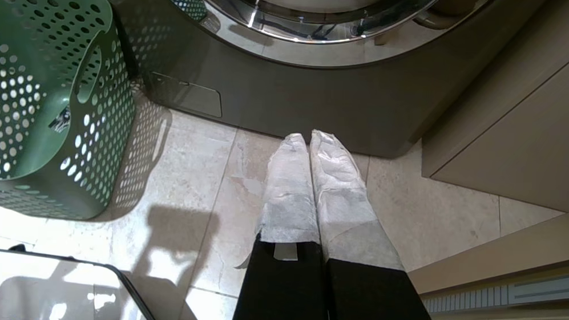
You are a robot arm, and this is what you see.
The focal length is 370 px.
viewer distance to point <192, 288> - 28.4 inches
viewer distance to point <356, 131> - 31.0 inches
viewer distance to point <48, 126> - 32.4 inches
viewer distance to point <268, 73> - 26.4 inches
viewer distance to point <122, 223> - 30.0 inches
